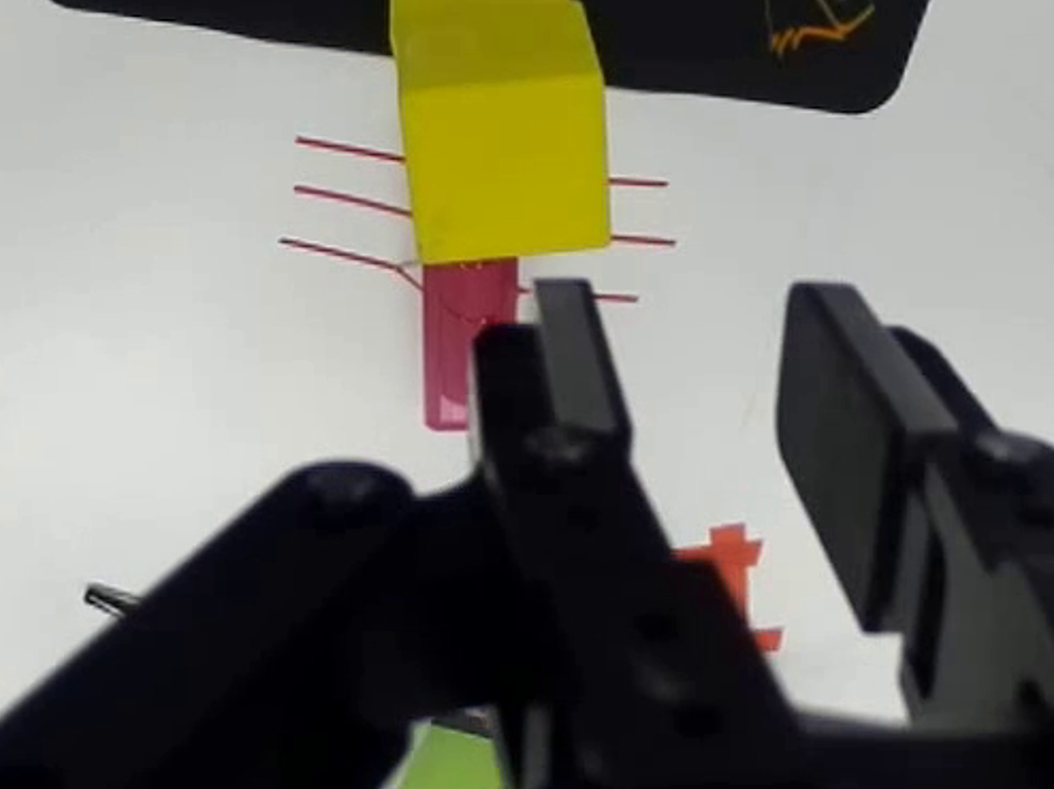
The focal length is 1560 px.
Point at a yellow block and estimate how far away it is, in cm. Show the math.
Location: (491, 58)
Opposite edges: (402, 129), (601, 113)
Size in the image = √((601 - 402)² + (129 - 113)²) = 200 px
True size ≈ 4.5 cm
Depth = focal length × true size / size in the image = 1560 × 4.5 / 200 = 35.1 cm
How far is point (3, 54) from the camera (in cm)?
63.7
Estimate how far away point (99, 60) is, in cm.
63.9
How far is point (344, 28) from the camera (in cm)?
63.1
